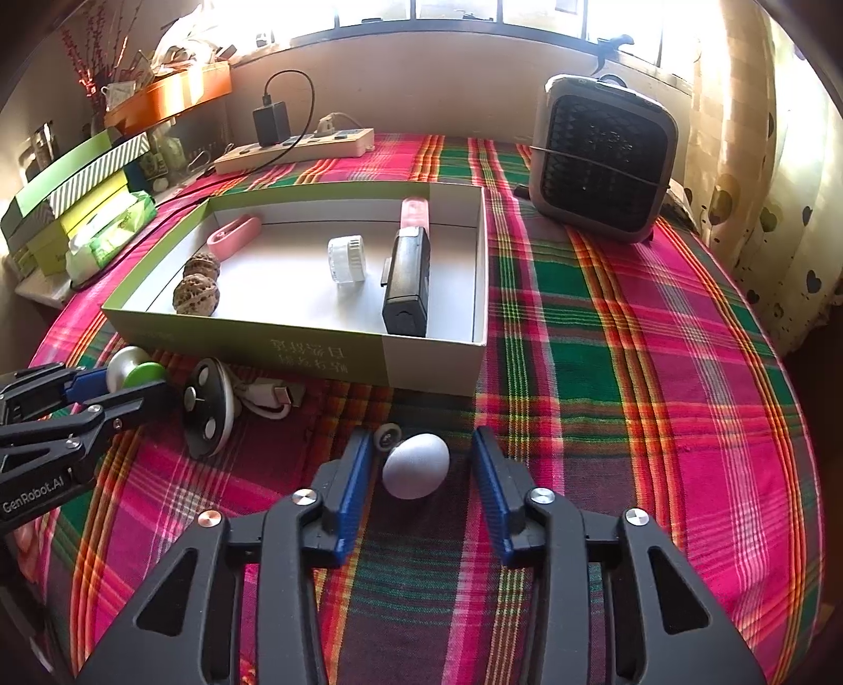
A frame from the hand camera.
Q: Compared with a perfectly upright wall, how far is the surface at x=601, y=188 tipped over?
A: around 5 deg
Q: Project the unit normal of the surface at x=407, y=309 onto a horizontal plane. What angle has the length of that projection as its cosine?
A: around 7 deg
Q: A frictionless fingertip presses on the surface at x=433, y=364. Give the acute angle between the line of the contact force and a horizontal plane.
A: around 1 deg
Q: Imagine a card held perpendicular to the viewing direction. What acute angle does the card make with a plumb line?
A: around 49 deg
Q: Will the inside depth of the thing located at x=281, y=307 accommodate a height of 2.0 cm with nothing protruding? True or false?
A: true
